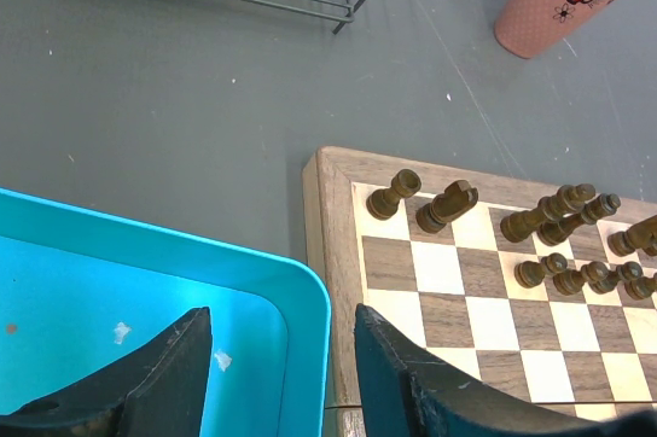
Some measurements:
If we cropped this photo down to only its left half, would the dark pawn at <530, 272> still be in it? no
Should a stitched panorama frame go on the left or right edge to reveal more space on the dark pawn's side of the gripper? right
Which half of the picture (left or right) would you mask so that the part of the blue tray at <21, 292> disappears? left
